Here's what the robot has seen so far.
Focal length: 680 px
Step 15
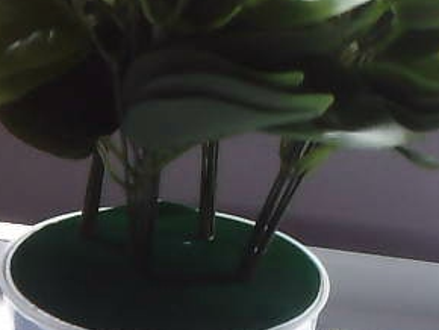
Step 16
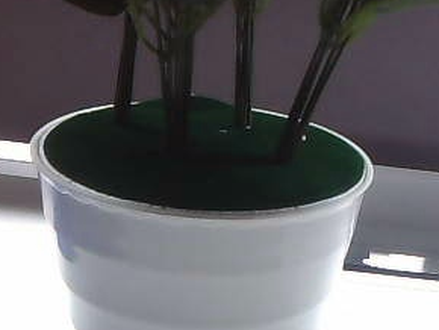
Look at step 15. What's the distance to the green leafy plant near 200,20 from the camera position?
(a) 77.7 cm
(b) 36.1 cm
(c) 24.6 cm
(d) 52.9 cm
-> (c)
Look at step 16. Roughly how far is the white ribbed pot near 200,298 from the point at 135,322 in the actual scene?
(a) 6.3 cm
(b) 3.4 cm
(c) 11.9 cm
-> (b)
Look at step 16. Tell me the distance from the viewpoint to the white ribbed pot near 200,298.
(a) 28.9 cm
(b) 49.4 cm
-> (a)
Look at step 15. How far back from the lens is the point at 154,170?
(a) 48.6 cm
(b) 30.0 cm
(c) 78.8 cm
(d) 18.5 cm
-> (b)
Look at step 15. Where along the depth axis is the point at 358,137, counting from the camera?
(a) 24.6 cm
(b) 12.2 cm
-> (a)
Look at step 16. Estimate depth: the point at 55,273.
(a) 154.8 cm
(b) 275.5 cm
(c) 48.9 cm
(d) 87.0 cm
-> (c)
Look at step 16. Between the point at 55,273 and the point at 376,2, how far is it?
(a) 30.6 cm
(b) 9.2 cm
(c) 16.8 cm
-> (a)
